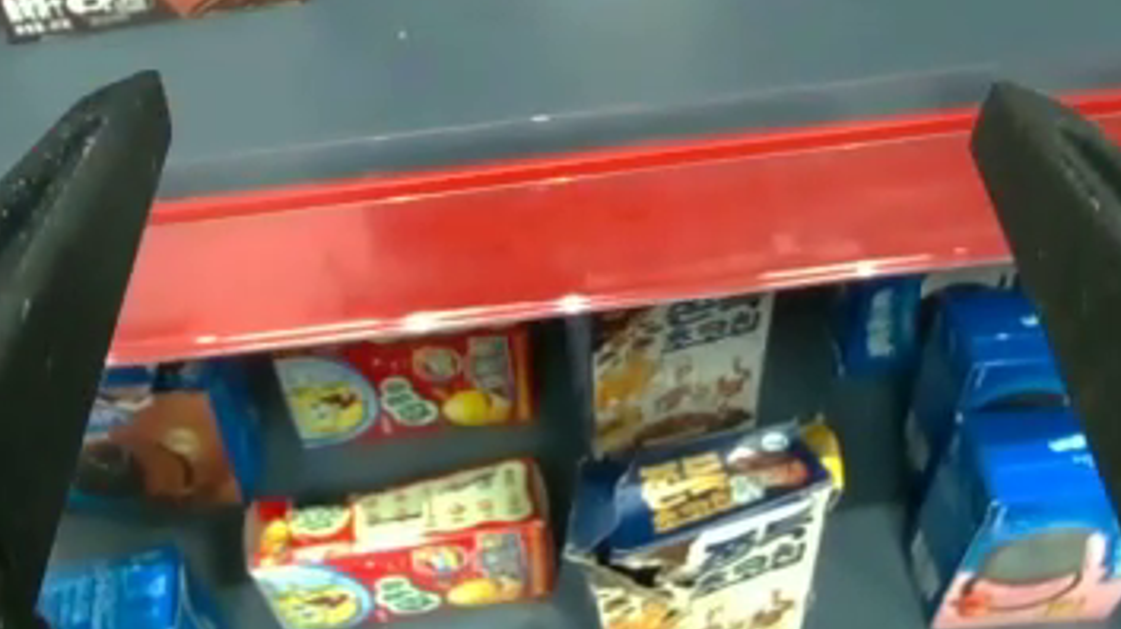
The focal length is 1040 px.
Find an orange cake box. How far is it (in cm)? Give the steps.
Location: (430, 544)
Opposite edges: (252, 573), (547, 524)
Span in pixels = √((547 - 252)² + (573 - 524)²) = 299 px
Physical span ≈ 13.5 cm
Distance = focal length × physical span / span in pixels = 1040 × 13.5 / 299 = 47.0 cm
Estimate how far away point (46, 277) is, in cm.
9.1
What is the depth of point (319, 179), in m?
0.223
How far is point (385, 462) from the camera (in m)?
0.563
